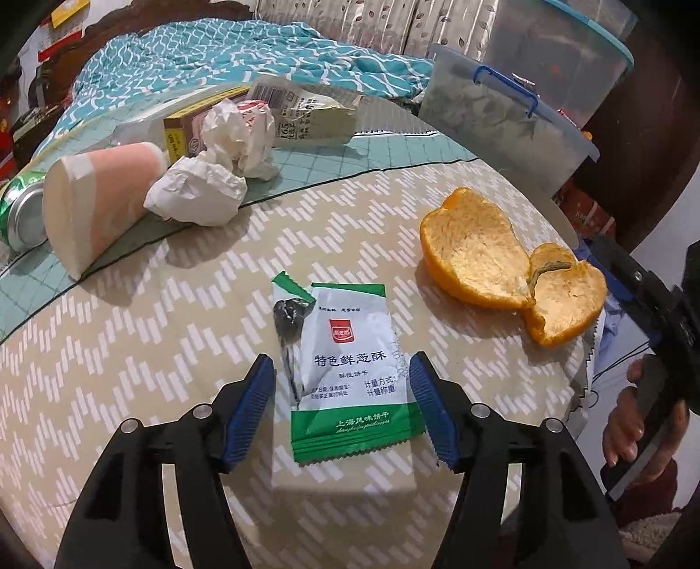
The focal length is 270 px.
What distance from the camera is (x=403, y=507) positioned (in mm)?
97

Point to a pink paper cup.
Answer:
(96, 206)

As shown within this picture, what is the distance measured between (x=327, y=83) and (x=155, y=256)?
0.542 meters

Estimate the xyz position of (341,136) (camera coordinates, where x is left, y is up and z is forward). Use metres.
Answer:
(0.002, 0.168, 0.252)

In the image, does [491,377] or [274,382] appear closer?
[274,382]

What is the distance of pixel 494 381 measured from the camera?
0.481 feet

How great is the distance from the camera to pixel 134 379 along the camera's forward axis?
0.099m

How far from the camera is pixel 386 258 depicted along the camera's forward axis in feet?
0.590

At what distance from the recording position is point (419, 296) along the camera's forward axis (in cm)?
16.9

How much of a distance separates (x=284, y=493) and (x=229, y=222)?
16.3cm

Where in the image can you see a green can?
(20, 210)

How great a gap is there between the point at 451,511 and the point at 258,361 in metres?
0.125

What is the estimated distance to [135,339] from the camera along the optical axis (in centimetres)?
10.9

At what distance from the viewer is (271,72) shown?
428 millimetres

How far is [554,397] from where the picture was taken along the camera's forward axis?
0.147 metres

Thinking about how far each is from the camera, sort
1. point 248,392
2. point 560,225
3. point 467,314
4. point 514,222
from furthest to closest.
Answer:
point 560,225 → point 514,222 → point 467,314 → point 248,392

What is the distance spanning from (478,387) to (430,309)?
2.34 inches

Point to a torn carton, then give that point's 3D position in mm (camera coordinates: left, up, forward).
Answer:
[302, 114], at (39, 173, 215)

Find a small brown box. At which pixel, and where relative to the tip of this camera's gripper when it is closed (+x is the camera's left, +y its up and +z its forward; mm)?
[188,127], offset (121, 166, 25)

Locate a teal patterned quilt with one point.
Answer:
(228, 53)

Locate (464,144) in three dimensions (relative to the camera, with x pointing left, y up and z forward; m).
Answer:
(-0.287, 0.353, 0.516)

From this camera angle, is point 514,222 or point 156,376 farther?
point 514,222

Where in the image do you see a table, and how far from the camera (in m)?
[131,333], 0.110 m
